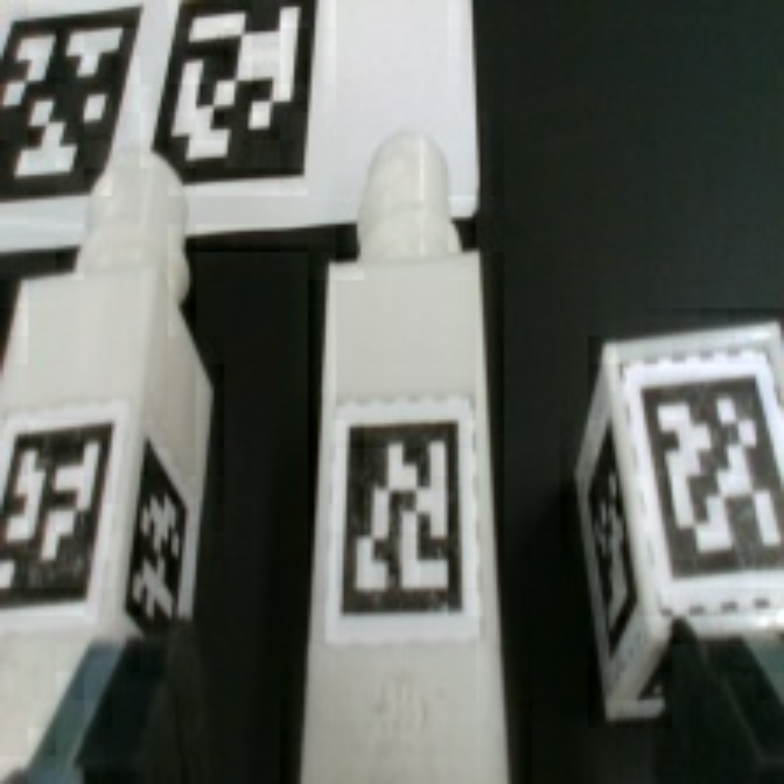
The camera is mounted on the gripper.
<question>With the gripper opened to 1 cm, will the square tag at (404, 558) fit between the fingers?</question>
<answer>No.</answer>
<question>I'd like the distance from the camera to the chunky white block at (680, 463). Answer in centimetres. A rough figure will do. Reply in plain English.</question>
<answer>The picture puts the chunky white block at (680, 463) at a depth of 9 cm.</answer>
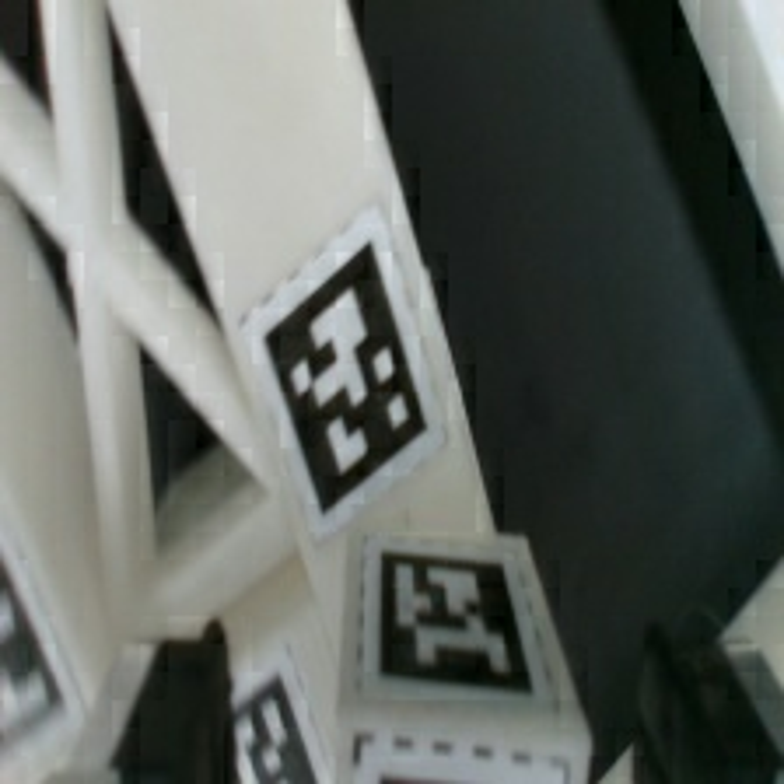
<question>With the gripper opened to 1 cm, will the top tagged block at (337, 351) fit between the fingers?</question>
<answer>No.</answer>
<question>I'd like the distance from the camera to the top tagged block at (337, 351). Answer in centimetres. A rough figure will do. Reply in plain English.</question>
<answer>The picture puts the top tagged block at (337, 351) at a depth of 9 cm.</answer>
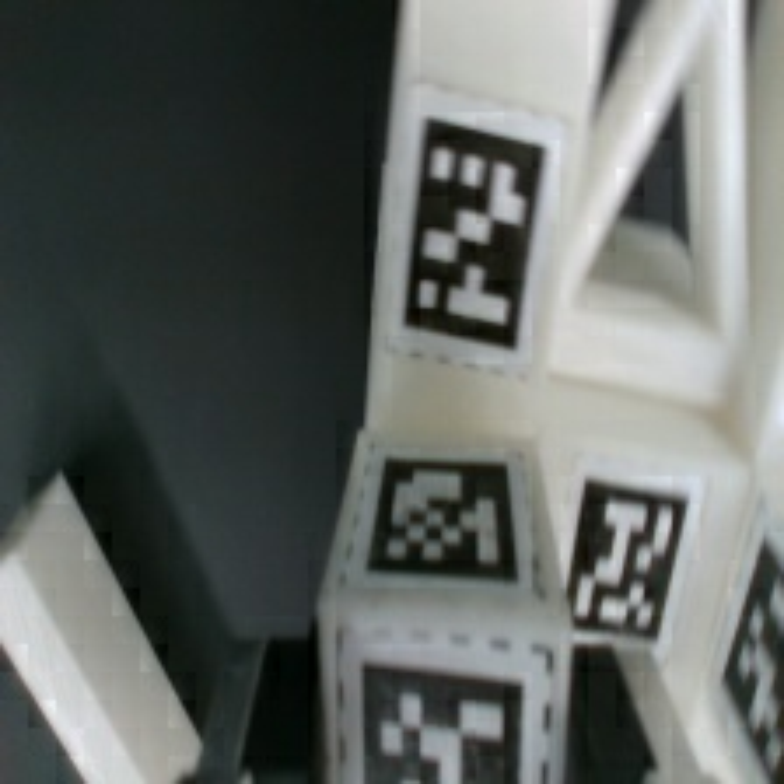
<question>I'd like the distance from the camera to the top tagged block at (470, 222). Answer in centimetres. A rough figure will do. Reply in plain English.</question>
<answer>The picture puts the top tagged block at (470, 222) at a depth of 12 cm.</answer>
